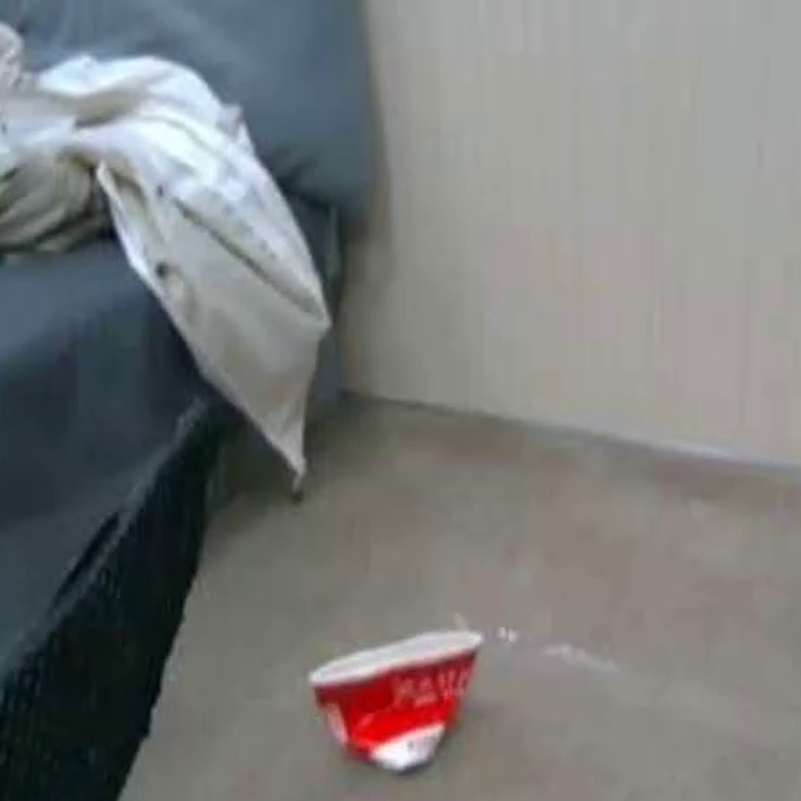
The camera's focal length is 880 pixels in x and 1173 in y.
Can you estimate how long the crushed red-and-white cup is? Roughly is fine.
about 5 inches
